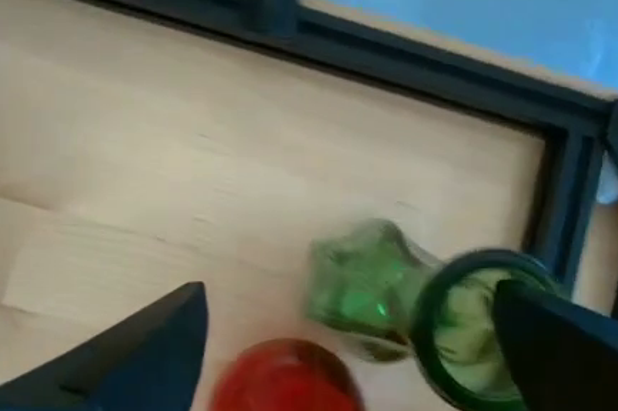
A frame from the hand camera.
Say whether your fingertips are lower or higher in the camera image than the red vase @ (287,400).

higher

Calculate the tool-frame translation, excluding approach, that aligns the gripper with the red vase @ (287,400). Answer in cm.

left 1.6 centimeters, then down 5.8 centimeters

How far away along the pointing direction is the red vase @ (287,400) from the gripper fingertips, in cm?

3.5 centimeters

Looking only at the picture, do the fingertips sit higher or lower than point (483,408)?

higher

